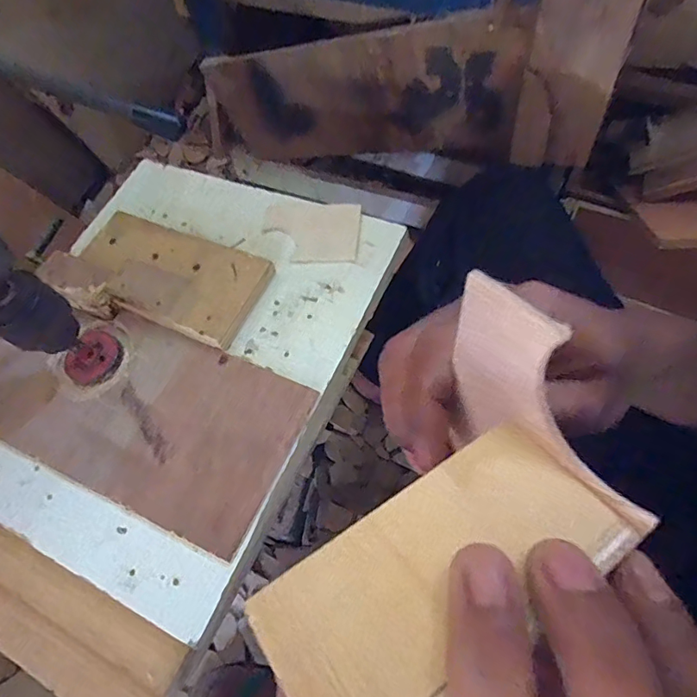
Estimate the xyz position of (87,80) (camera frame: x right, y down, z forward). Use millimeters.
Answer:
(-519, -533, 964)

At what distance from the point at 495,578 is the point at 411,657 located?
2.5 centimetres

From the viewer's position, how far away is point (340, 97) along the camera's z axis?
719 mm

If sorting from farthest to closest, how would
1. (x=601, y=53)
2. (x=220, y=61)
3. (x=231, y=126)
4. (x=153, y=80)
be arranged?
(x=153, y=80), (x=231, y=126), (x=220, y=61), (x=601, y=53)

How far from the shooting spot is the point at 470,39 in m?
0.582

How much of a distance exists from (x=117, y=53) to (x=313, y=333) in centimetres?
92.8

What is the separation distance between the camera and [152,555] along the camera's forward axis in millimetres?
375

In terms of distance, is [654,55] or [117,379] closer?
[117,379]

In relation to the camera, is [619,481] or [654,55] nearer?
[619,481]

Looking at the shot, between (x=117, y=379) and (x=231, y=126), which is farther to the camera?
(x=231, y=126)

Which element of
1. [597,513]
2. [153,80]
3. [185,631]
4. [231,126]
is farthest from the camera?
[153,80]

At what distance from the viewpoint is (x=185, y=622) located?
0.351 metres

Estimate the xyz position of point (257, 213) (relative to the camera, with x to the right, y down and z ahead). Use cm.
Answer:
(-9.6, -14.3, 51.3)

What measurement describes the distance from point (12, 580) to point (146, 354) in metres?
0.215

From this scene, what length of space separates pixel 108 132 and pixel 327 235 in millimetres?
808

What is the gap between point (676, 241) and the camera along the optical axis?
25.32 inches

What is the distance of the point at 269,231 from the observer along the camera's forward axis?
50.2 cm

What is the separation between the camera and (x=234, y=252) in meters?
0.471

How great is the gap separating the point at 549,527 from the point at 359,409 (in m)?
0.729

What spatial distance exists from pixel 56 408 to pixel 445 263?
0.394m

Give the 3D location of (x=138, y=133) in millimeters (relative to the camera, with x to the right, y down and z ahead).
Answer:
(-472, -484, 1088)

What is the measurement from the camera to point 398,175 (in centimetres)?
91.3

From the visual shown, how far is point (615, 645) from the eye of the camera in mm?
96
